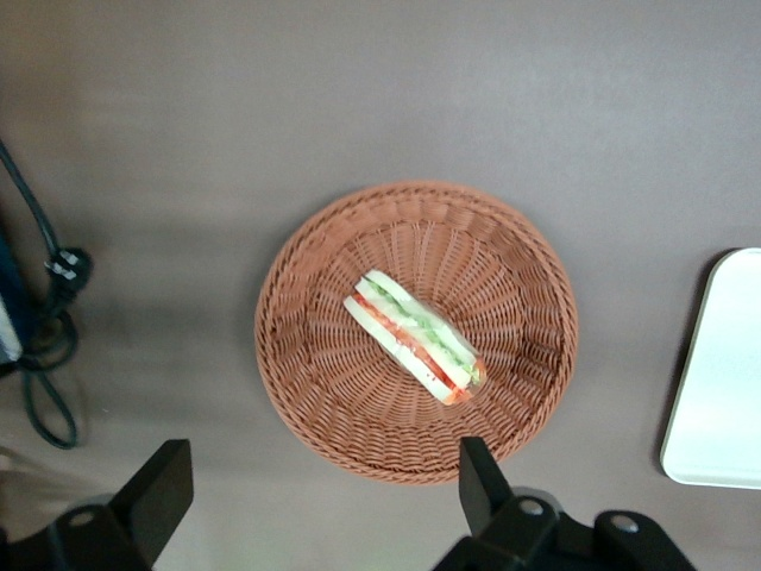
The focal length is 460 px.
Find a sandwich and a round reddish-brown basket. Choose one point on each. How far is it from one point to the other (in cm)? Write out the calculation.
Sandwich: pixel (416, 338), depth: about 38.1 cm
Round reddish-brown basket: pixel (297, 393), depth: about 45.4 cm
Gap across the image: about 12.7 cm
Depth gap = 45.4 - 38.1 = 7.3 cm
Distance = sqrt(gap across the image^2 + depth gap^2) = sqrt(12.7^2 + 7.3^2) = 14.6 cm
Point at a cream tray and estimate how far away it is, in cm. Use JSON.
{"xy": [725, 381], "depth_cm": 48.3}
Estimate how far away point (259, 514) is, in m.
0.541
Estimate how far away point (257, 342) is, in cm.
42.0
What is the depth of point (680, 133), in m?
0.422
